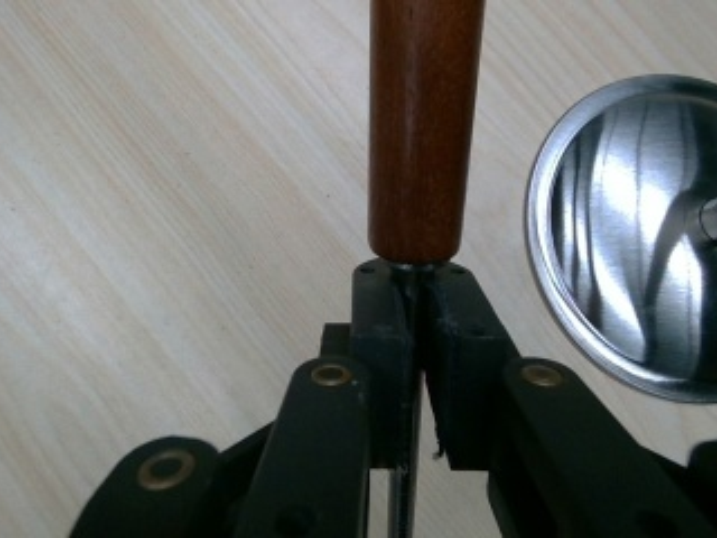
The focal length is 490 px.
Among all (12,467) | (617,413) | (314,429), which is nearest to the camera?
(314,429)

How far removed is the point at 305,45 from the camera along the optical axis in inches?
8.41

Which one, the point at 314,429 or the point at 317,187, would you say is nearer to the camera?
the point at 314,429

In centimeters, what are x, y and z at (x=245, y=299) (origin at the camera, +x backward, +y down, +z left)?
(-19.4, 1.2, 4.5)

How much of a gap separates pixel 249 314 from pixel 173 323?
1.15 inches

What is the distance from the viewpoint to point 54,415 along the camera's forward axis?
18.1cm

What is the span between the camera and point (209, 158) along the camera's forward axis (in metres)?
0.202

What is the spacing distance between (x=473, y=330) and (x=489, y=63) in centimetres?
18.1

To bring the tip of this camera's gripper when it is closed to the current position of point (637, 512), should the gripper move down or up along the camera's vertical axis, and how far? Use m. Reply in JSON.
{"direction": "down", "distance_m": 0.017}

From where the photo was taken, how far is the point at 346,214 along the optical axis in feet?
0.664

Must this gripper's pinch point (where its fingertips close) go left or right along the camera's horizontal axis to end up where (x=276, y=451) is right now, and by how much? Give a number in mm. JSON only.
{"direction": "left", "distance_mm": 20}

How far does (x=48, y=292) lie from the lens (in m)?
0.188

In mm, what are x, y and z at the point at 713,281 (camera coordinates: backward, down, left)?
(-205, 5, -153)

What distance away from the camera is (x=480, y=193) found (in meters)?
0.208

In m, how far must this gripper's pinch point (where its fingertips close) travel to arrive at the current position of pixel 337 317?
0.086

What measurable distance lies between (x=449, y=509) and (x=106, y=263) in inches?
6.48

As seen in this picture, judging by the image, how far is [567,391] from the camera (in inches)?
2.64

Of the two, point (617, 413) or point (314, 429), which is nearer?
point (314, 429)

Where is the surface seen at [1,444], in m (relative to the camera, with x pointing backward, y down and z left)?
(-0.178, 0.064, 0.130)

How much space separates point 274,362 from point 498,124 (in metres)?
0.140

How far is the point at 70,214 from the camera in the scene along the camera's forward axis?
19.4 centimetres

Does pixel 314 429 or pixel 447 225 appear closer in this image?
pixel 314 429

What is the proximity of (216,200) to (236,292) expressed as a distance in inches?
1.52

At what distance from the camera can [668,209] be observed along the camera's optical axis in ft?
0.683

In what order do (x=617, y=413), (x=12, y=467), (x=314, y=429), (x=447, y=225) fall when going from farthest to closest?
(x=617, y=413), (x=12, y=467), (x=447, y=225), (x=314, y=429)

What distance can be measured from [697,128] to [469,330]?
0.207 m

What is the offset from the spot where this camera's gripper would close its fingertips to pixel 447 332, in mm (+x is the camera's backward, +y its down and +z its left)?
(36, 4, -3)
